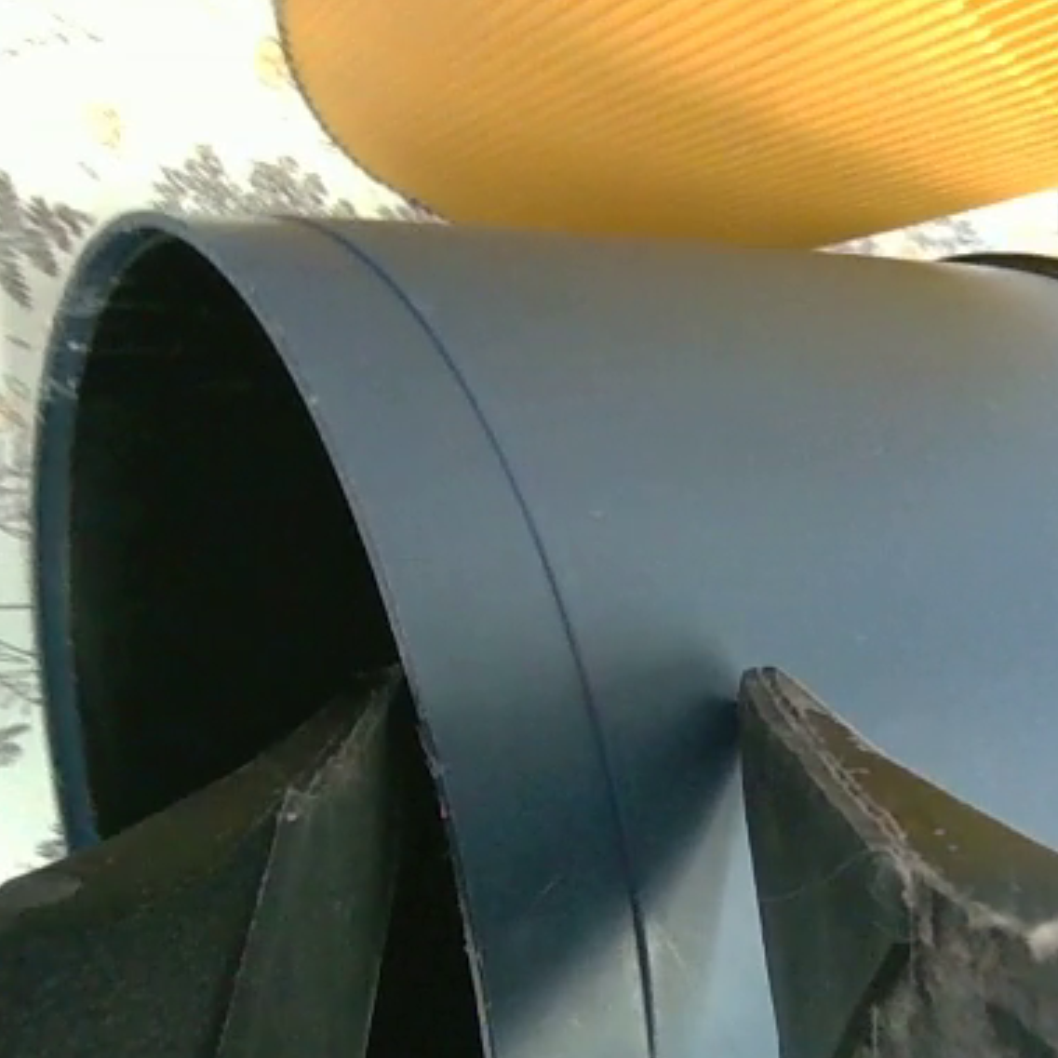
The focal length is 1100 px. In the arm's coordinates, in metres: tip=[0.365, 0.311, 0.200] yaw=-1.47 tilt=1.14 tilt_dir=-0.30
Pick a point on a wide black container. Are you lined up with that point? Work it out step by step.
Wide black container: at (582, 481)
Spot straight below the gripper: (571, 693)
Error right in the image ~ -0.007 m
Error up in the image ~ 0.028 m
Image right, in the arm's axes = (cos(yaw), sin(yaw)) = (cos(-1.47), sin(-1.47)) = (0.101, -0.995)
Image up, in the arm's axes = (-sin(yaw), cos(yaw)) = (0.995, 0.101)
Move = error right * image right + error up * image up = -0.007 * (0.101, -0.995) + 0.028 * (0.995, 0.101) = (0.027, 0.010) m
New position = tip + move = (0.365, 0.311) + (0.027, 0.010) = (0.392, 0.321) m
Length of the move = sqrt(0.027**2 + 0.010**2) = 0.029 m
Lined up (within 0.02 m)? 0.029 >= 0.02, so no
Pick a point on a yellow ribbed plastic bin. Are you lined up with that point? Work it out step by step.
Yellow ribbed plastic bin: at (729, 57)
Spot straight below the gripper: (571, 693)
Error right in the image ~ 0.083 m
Error up in the image ~ 0.145 m
Image right, in the arm's axes = (cos(yaw), sin(yaw)) = (cos(-1.47), sin(-1.47)) = (0.101, -0.995)
Image up, in the arm's axes = (-sin(yaw), cos(yaw)) = (0.995, 0.101)
Move = error right * image right + error up * image up = 0.083 * (0.101, -0.995) + 0.145 * (0.995, 0.101) = (0.153, -0.068) m
New position = tip + move = (0.365, 0.311) + (0.153, -0.068) = (0.518, 0.243) m
Length of the move = sqrt(0.153**2 + (-0.068)**2) = 0.167 m
Lined up (within 0.02 m)? 0.167 >= 0.02, so no
